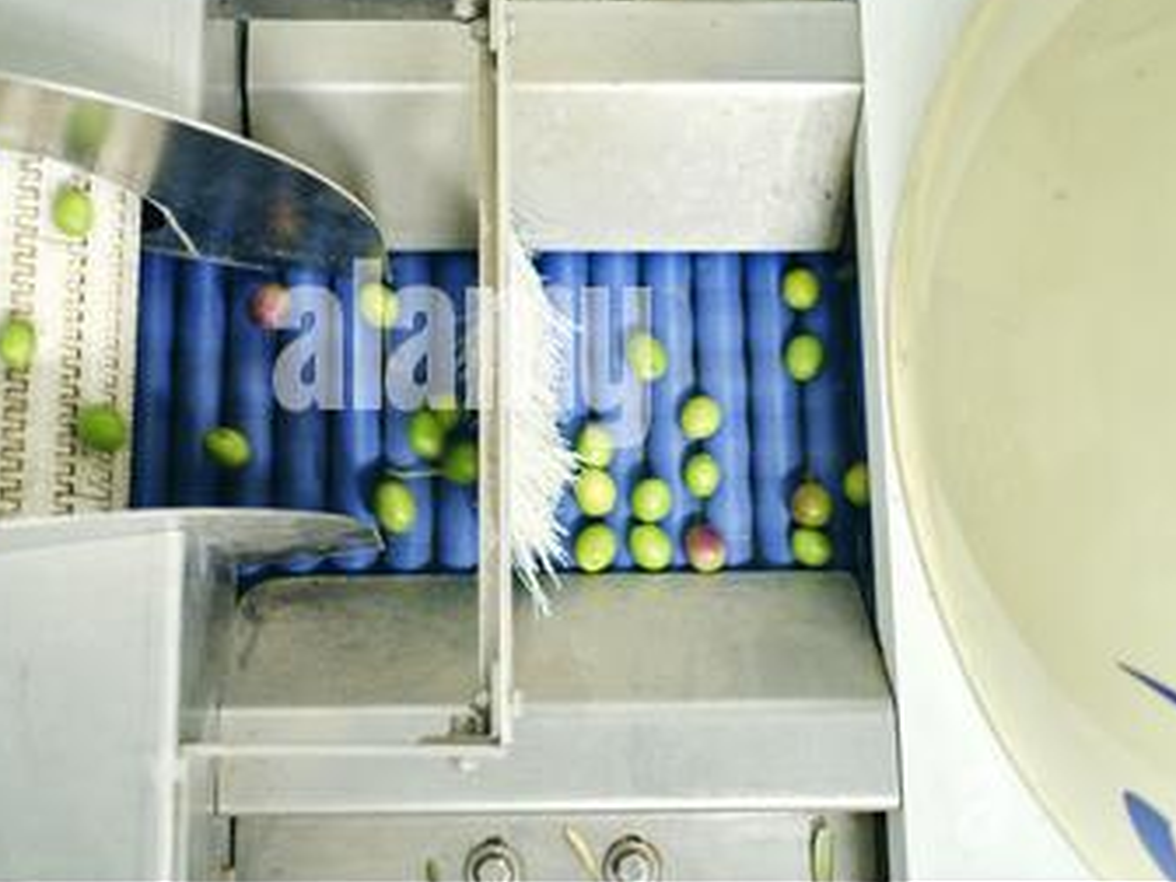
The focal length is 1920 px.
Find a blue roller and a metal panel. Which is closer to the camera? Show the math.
Blue roller: pixel (855, 414), depth ≈ 90.3 cm
Metal panel: pixel (579, 687), depth ≈ 80.3 cm
Comparison: 80.3 < 90.3
Answer: metal panel
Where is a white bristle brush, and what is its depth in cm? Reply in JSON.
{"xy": [537, 425], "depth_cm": 82.5}
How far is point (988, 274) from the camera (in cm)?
55.0
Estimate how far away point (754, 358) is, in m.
0.913
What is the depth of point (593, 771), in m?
0.796
